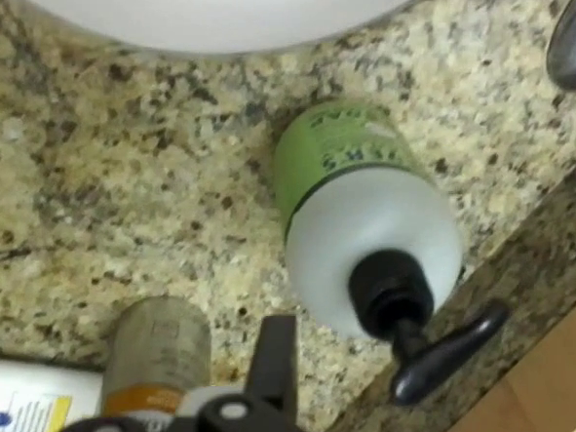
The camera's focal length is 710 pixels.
Prompt: How long would a straight line from pixel (x=297, y=60) to pixel (x=138, y=247) be? Use centimetres.
Response: 12.6 centimeters.

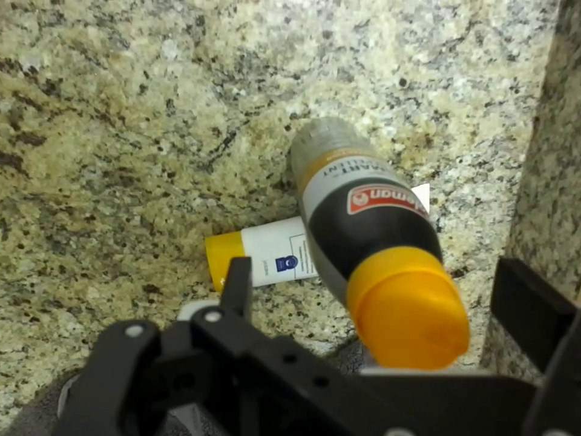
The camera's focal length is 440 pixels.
Prompt: How long would a straight line from the yellow-orange cap at pixel (x=409, y=311) to pixel (x=497, y=134) be? Use centimetres.
Response: 22.3 centimeters.

